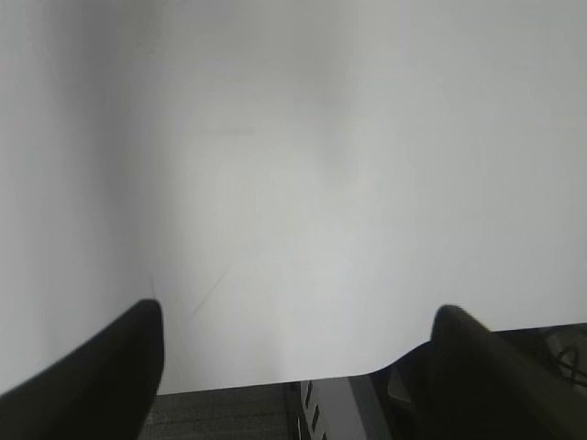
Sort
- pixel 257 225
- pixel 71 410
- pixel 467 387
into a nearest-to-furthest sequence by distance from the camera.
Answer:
pixel 71 410 → pixel 467 387 → pixel 257 225

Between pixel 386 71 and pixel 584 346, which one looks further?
pixel 584 346

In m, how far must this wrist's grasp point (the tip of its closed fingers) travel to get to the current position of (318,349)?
0.194

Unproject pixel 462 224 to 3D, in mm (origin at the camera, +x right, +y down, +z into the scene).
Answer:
(107, 12, 287)

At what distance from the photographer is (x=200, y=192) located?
0.272 metres

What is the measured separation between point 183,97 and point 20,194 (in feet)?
0.368

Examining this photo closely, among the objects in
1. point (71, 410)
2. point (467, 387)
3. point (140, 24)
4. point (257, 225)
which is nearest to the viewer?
point (71, 410)

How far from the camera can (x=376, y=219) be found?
283mm

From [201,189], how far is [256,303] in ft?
0.271

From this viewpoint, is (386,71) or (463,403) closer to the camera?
(463,403)

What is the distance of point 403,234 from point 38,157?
222mm

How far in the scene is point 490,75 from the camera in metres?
0.265

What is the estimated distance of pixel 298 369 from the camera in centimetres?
30.6

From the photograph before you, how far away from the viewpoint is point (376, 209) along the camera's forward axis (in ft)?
0.923

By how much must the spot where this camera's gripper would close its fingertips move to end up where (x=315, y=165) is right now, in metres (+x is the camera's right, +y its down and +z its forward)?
(0.010, -0.059, 0.152)

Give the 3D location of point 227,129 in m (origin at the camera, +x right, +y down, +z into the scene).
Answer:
(-0.039, -0.044, 0.264)

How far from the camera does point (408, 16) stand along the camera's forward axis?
25.4 centimetres

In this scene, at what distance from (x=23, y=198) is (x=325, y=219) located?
0.588 feet

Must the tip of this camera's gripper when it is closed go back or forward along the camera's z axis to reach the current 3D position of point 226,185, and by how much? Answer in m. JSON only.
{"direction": "forward", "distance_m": 0.152}

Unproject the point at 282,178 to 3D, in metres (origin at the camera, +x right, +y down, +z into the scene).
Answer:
(-0.006, -0.016, 0.273)

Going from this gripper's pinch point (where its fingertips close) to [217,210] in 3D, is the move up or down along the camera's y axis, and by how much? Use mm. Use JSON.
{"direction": "up", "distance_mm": 32}

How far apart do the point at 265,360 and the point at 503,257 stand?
170 millimetres

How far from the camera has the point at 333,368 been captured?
1.009 feet

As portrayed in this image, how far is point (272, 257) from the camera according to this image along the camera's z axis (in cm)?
28.5

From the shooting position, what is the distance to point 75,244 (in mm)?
276

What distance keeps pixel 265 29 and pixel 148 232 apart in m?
0.138

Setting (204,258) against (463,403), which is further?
(204,258)
